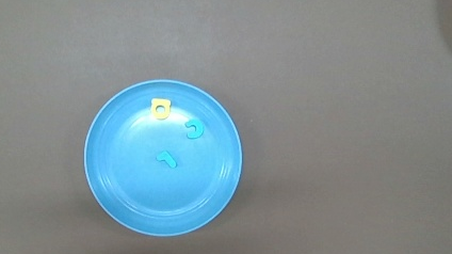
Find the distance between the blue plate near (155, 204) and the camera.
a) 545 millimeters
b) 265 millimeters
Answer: a
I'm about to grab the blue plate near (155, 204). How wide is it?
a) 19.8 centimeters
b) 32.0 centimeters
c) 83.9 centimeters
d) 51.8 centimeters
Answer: a
